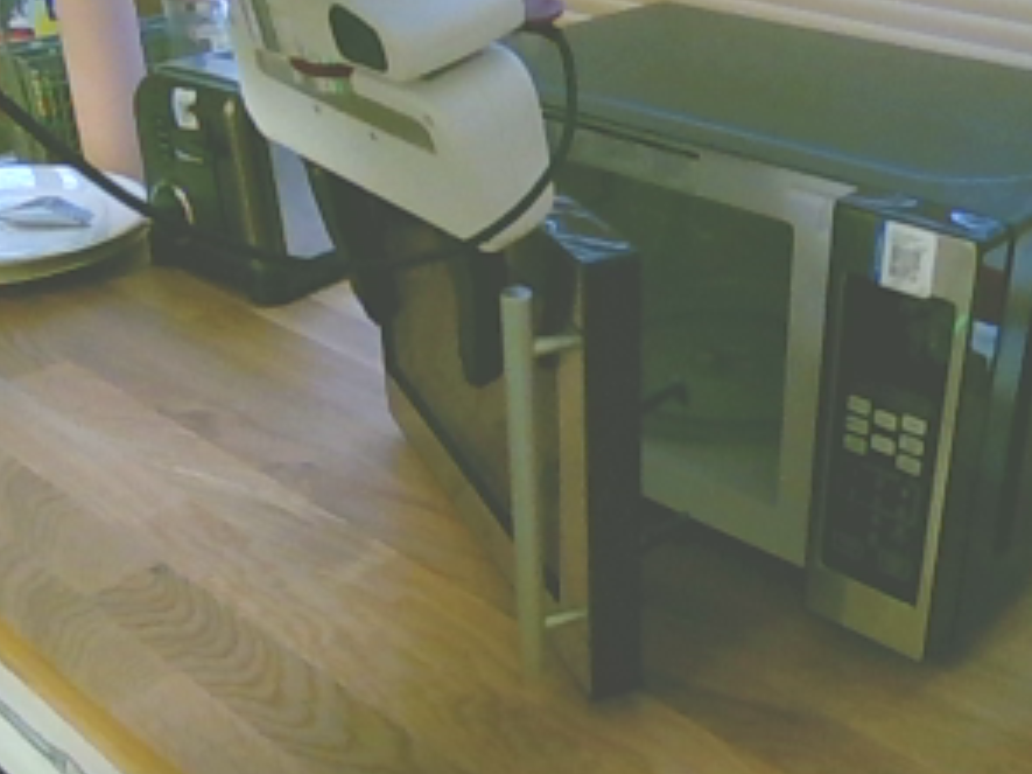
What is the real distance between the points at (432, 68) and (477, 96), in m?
0.022
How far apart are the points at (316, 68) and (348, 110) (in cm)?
2.9
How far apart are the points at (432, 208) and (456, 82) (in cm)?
6.8
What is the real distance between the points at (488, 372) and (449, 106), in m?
0.163
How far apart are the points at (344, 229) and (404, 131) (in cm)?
11.8
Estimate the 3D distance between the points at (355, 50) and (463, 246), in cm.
10.0
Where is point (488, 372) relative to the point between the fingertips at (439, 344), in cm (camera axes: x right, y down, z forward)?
2.8, 1.6, -3.5
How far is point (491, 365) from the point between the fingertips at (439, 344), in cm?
4.9
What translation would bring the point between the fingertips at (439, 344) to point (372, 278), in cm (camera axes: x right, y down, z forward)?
-3.5, -3.4, 0.5
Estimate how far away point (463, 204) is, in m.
0.572
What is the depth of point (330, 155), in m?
0.641
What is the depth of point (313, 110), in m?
0.631
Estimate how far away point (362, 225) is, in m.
0.692
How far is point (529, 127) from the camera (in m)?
0.560
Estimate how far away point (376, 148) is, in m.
0.605
